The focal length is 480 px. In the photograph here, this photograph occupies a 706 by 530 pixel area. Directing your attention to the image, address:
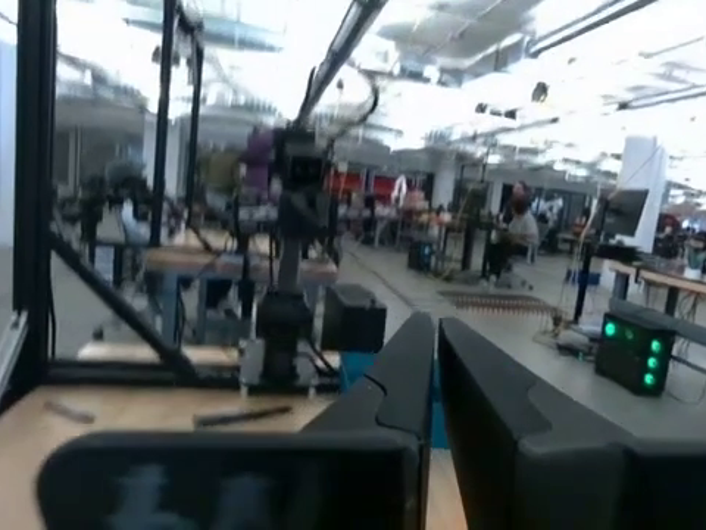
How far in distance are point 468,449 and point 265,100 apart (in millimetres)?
4552

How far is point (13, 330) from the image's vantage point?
689 millimetres

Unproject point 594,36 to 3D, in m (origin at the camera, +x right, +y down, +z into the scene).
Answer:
(2.389, -2.259, 4.513)

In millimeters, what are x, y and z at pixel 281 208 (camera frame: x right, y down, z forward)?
(-88, -71, 605)

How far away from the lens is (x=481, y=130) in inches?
212.79

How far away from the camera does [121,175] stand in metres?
2.41

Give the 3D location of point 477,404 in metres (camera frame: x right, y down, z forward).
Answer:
(0.020, 0.022, 0.074)

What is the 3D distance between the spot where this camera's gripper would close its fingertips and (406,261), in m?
5.71

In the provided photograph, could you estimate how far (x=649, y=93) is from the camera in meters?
4.93

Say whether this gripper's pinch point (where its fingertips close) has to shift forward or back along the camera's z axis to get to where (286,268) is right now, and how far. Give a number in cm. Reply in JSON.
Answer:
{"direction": "forward", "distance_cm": 63.4}

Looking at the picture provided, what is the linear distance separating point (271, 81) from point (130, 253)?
2751 millimetres

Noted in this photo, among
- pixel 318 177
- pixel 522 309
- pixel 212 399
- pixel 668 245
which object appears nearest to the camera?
pixel 318 177

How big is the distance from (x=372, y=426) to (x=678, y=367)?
426.6 centimetres

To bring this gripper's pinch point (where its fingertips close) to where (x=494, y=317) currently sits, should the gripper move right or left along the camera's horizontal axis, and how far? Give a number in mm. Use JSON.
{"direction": "right", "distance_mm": 1469}

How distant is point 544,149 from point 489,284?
168.7 centimetres

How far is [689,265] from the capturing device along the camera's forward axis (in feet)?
10.61

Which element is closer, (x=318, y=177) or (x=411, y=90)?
(x=318, y=177)

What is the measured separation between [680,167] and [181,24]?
447.6cm

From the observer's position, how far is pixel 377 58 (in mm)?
5362

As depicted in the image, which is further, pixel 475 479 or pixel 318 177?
pixel 318 177

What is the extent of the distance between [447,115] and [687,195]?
2604mm

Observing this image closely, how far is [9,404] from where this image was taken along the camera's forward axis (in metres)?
0.67

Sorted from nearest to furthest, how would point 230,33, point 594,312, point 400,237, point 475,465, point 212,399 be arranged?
point 475,465 < point 212,399 < point 230,33 < point 594,312 < point 400,237

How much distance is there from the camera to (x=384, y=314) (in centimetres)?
259.6

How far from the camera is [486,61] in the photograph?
5.26m

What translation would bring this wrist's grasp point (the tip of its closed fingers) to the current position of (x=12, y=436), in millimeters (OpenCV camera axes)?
(-422, 187, 485)

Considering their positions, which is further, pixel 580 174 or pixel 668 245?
pixel 580 174
